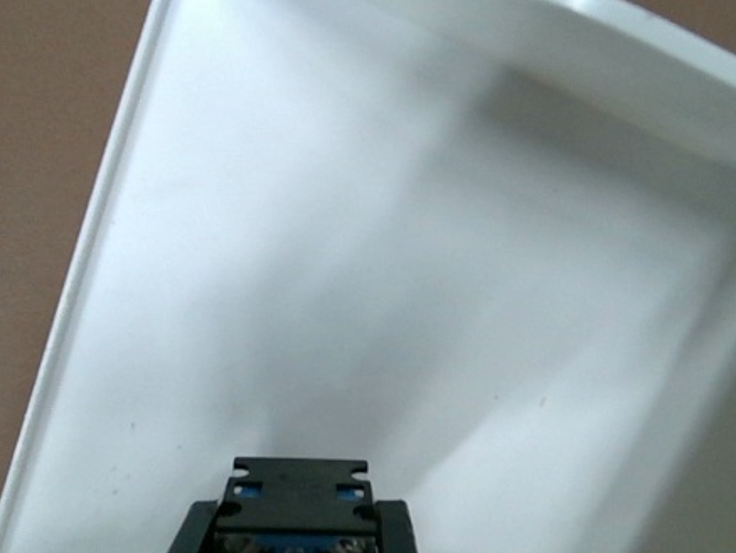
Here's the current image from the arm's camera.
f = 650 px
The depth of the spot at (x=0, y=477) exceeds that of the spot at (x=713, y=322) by 3.7 cm.
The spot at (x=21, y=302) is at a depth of 22.8 cm.
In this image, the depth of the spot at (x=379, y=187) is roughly 18.7 cm.
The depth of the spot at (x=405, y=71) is 17.7 cm.
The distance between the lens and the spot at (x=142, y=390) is 17.0 cm.
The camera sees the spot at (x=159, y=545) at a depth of 17.9 cm.
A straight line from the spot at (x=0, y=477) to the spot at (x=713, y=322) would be 25.8 cm long.
